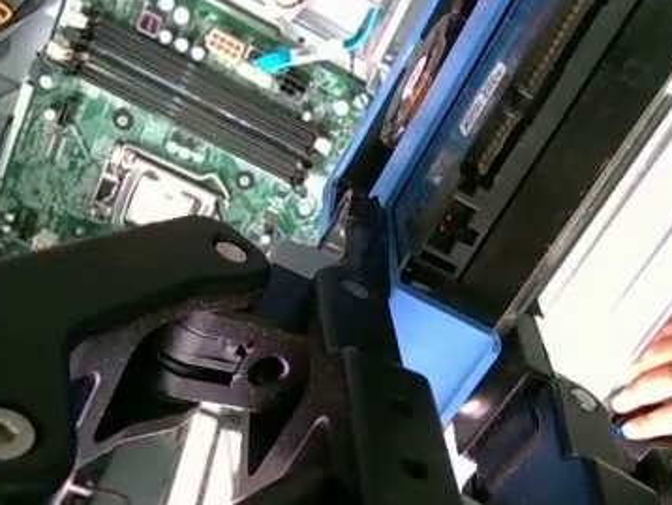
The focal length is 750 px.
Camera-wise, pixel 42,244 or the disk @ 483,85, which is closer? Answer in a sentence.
The disk @ 483,85 is closer.
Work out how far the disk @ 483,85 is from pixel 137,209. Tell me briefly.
Around 13.9 in, point to point.
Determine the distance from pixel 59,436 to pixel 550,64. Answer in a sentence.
I get 3.7 in.
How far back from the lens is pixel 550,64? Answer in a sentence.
I'd estimate 4.8 in.
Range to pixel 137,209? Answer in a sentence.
I'd say 18.0 in.
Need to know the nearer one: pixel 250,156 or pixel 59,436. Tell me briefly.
Going with pixel 59,436.
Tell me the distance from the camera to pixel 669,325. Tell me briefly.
Roughly 19.3 in from the viewpoint.
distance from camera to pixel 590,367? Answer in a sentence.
The depth is 20.3 in.
